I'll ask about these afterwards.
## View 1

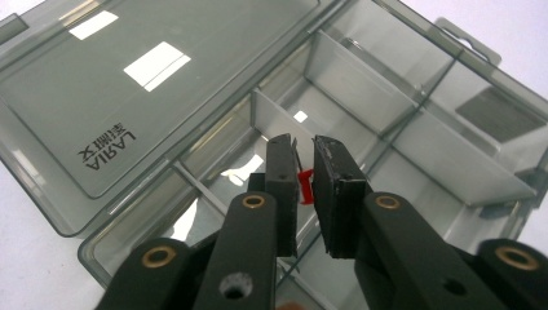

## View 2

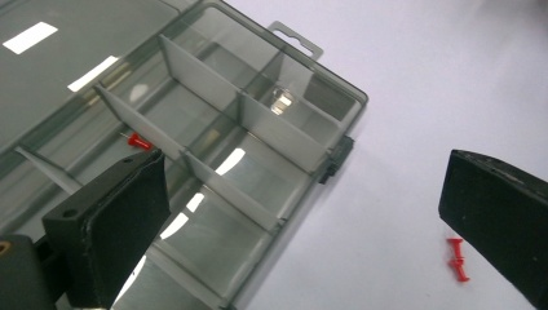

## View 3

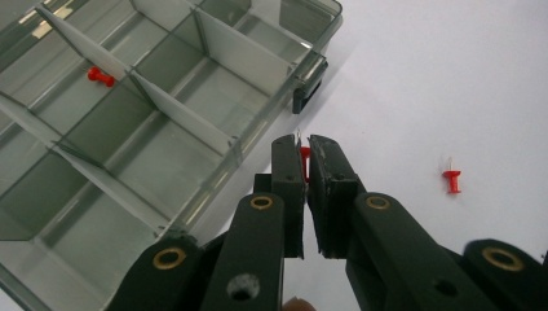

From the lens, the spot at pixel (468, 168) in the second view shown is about 0.080 metres away.
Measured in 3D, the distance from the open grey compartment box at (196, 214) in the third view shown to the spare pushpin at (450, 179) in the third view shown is 0.149 metres.
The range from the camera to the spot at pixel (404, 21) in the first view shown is 0.157 metres.
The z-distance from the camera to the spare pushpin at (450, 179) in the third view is 0.169 metres.
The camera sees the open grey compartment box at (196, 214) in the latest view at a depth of 0.132 metres.
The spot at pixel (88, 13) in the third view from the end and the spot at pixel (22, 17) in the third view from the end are 0.039 metres apart.
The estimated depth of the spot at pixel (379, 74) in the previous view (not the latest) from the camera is 0.243 metres.
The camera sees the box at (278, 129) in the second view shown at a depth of 0.174 metres.
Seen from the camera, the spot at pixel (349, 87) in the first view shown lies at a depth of 0.159 metres.
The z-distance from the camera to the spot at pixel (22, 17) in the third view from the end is 0.178 metres.
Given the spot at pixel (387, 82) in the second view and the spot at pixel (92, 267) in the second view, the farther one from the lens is the spot at pixel (387, 82) in the second view.
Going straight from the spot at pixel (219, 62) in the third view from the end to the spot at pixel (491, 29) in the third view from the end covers 0.208 metres.
